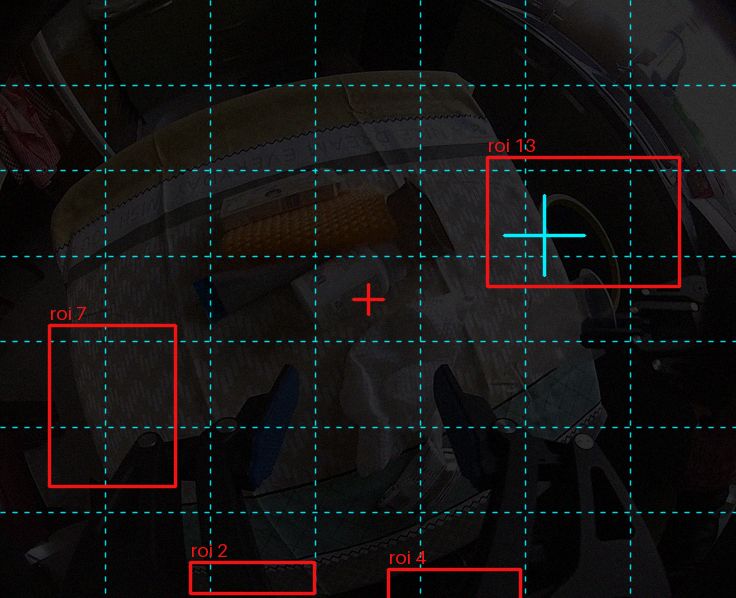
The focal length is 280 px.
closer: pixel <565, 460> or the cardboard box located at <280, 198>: pixel <565, 460>
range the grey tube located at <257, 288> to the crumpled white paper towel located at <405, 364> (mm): 136
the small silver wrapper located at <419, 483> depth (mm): 191
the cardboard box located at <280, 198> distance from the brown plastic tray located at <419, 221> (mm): 112
